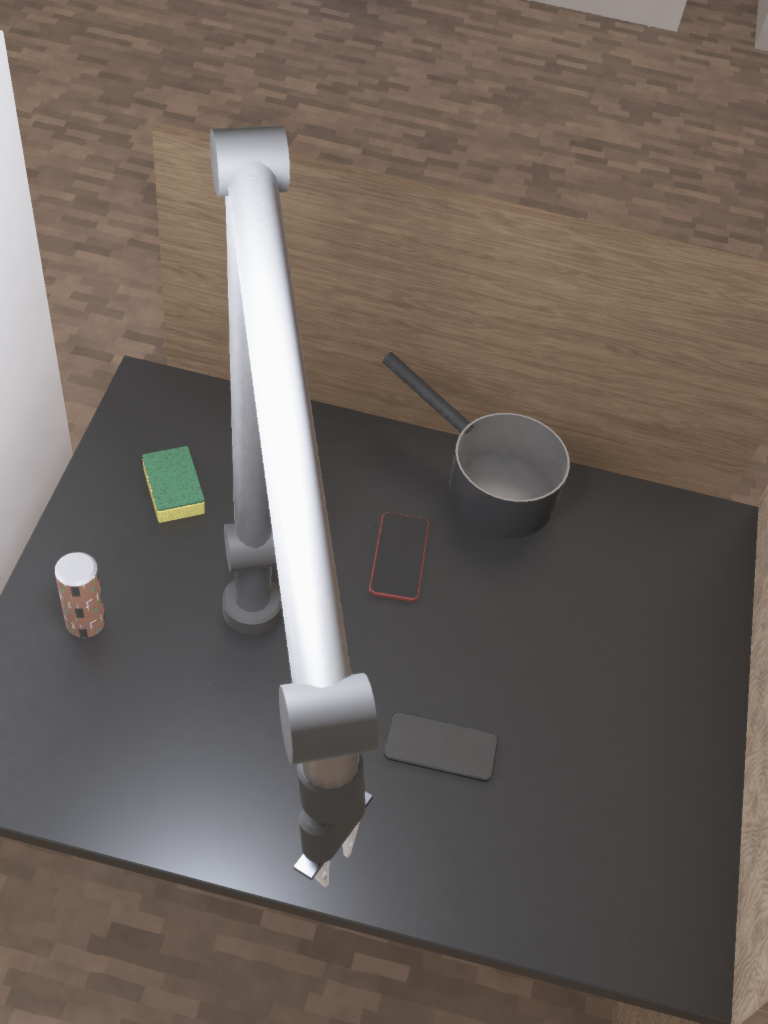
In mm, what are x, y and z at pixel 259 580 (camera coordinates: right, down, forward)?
(-164, 90, 1609)

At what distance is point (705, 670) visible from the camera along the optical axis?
172.1 centimetres

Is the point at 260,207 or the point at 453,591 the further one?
the point at 453,591

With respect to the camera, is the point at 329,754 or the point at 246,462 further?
the point at 246,462

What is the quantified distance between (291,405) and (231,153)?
0.27 m

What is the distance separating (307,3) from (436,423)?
2.19 meters

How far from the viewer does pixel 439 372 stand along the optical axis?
2.14 metres

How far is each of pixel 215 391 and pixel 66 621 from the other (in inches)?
19.17

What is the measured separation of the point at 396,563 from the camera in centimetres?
177.1

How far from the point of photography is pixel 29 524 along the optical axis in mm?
2103

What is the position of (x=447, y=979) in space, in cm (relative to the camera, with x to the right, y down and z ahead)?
(10.8, 79.3, 207.5)

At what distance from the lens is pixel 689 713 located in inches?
66.01

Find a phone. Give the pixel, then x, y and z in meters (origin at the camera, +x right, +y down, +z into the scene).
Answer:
[399, 557], at (0.023, 0.066, 1.778)

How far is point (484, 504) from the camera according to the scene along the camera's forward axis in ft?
5.82

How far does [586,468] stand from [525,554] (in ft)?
0.67

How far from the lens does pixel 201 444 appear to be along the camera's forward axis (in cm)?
188.1

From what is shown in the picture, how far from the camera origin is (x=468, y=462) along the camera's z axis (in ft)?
6.25

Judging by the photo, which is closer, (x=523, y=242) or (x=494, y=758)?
(x=494, y=758)
